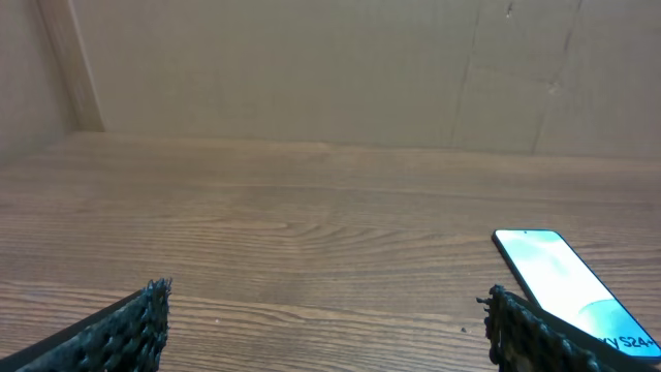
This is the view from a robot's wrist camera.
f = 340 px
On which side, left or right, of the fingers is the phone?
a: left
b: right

b

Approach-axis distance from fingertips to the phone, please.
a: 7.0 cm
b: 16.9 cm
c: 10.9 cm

b

